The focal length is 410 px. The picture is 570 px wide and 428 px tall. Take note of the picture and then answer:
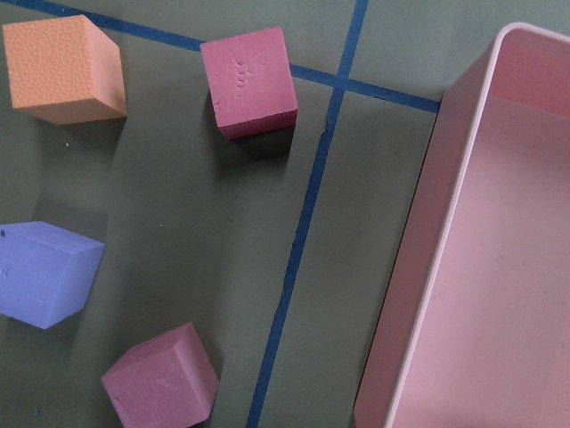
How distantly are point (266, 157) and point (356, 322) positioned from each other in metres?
0.16

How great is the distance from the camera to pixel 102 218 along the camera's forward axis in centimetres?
35.5

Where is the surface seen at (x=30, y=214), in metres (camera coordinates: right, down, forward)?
(-0.221, 0.002, 0.355)

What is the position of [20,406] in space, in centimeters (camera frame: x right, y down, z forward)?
(-23.4, 17.0, 36.0)

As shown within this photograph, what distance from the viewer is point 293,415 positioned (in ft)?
1.19

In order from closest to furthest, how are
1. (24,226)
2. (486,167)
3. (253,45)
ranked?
(253,45) < (24,226) < (486,167)

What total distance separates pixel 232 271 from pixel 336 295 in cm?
9.3

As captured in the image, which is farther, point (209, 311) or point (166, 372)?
point (209, 311)

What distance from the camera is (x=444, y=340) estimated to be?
35.8cm

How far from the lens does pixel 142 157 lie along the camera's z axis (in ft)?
1.16

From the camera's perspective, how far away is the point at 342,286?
35.8 centimetres

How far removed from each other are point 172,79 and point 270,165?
0.11 meters

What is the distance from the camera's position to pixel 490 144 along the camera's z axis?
1.160 ft

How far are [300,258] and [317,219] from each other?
3.6 centimetres

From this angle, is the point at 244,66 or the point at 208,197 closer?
the point at 244,66

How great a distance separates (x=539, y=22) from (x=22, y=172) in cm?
46.3

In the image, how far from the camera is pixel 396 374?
0.26 m

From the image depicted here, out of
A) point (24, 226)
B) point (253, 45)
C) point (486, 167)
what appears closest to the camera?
point (253, 45)

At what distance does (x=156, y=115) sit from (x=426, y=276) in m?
0.25

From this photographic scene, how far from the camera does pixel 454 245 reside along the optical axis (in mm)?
356

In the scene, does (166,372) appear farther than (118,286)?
No

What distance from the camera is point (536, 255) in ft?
1.17

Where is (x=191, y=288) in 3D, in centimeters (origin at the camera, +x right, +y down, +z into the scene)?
(-8.3, 6.6, 35.7)
